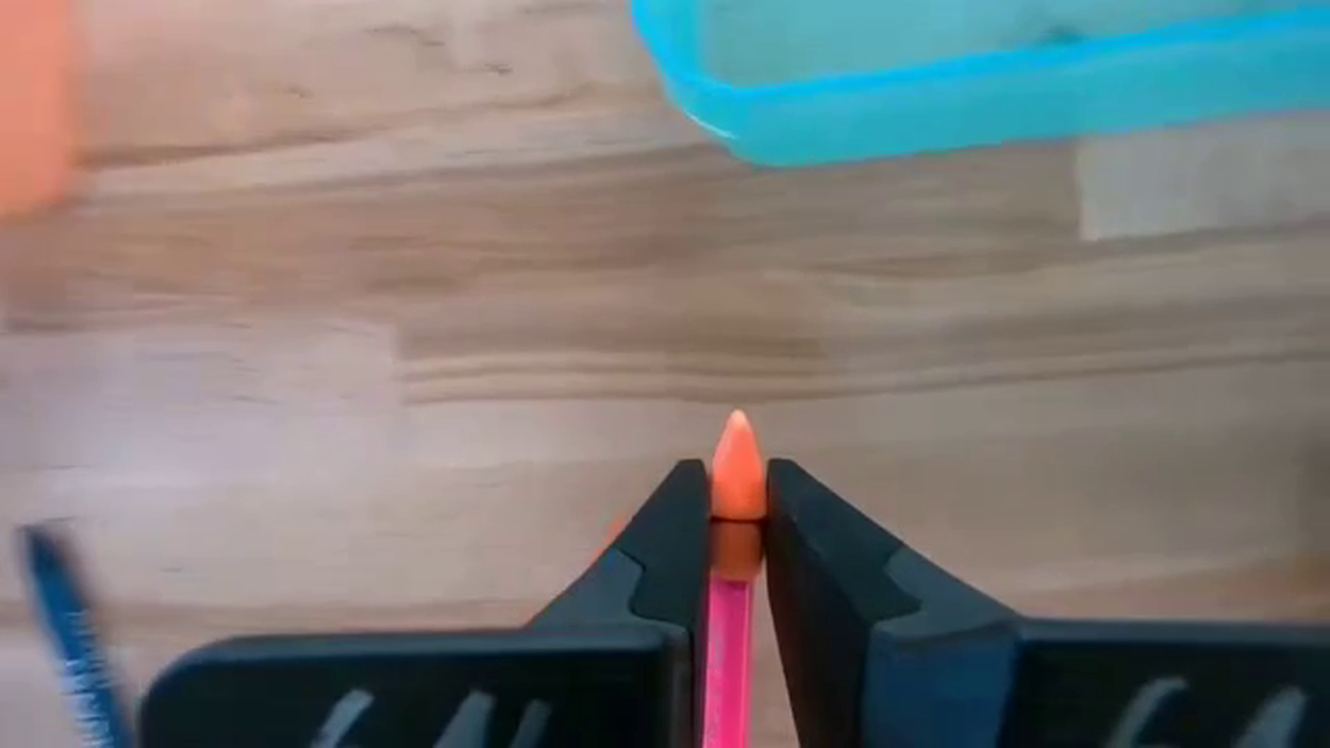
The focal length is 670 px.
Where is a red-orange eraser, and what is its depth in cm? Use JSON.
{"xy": [736, 464], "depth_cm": 10.2}
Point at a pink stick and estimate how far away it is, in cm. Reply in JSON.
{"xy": [728, 593], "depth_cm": 10.3}
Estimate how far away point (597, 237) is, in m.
0.17
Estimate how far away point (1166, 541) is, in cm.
15.3
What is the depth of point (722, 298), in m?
0.16
